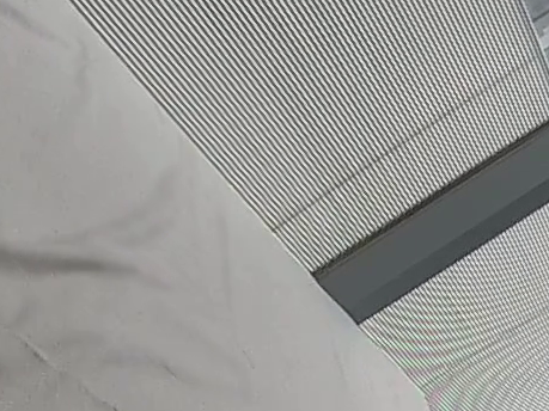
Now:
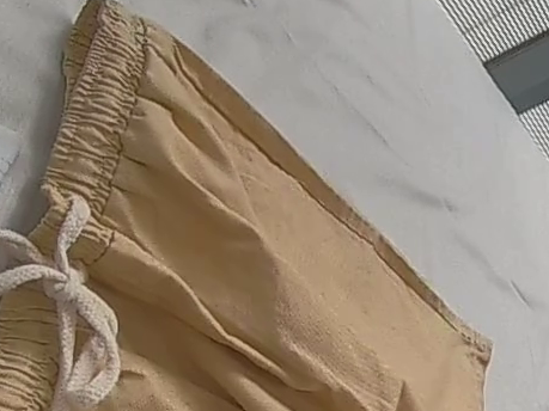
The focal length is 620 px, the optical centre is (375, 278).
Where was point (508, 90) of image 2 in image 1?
[345, 300]
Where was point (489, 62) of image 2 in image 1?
[321, 272]
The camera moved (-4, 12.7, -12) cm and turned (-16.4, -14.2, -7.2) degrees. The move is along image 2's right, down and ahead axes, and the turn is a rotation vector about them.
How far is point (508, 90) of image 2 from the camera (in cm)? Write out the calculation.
In image 1: (345, 300)
Lens distortion: too large to triangulate
Depth by eye ~ 146.9 cm
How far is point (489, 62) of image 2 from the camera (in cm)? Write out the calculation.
In image 1: (321, 272)
Lens distortion: too large to triangulate
Depth by eye ~ 152.2 cm
